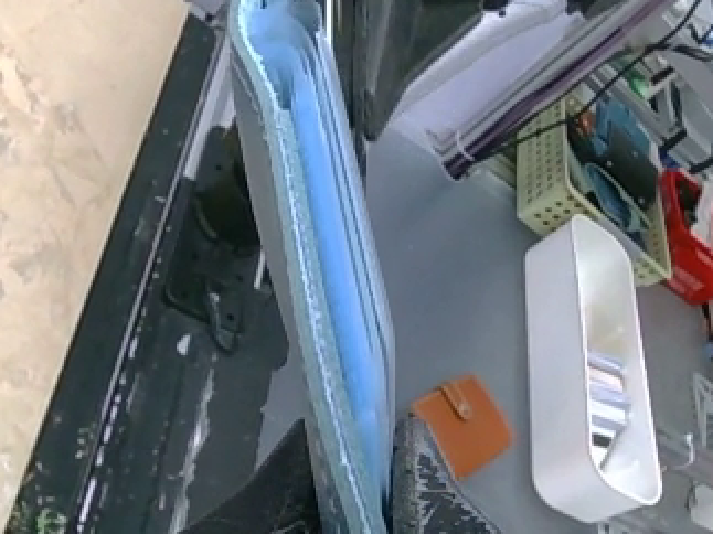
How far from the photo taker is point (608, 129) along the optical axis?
44.12 inches

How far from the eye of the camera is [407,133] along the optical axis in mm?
971

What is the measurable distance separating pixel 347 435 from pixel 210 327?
580 mm

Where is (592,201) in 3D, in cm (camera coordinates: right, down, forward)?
(29.6, -8.1, 106.0)

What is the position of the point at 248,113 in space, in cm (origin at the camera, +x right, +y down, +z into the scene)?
(-1.3, -1.9, 11.0)

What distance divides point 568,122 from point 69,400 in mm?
721

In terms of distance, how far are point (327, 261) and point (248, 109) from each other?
0.079 ft

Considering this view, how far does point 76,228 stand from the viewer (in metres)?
0.642

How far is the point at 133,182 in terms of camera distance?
27.52 inches

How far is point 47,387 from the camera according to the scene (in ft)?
1.860

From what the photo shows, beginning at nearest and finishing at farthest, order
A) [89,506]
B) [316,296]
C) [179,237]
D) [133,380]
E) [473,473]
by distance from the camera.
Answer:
1. [316,296]
2. [89,506]
3. [133,380]
4. [179,237]
5. [473,473]

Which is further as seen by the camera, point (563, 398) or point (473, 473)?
point (563, 398)

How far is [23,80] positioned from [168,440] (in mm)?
303

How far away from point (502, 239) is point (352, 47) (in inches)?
32.67

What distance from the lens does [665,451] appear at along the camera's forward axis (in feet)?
3.138

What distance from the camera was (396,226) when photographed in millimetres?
875

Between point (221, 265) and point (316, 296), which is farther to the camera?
point (221, 265)

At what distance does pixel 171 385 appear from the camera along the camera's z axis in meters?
0.621

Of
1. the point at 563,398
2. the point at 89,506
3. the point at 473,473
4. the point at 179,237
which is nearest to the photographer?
the point at 89,506

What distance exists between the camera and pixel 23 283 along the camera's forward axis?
0.592 metres

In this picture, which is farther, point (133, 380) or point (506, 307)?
point (506, 307)

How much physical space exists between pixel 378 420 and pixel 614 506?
75.3 centimetres

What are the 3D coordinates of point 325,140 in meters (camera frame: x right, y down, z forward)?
(-0.004, -0.015, 0.104)
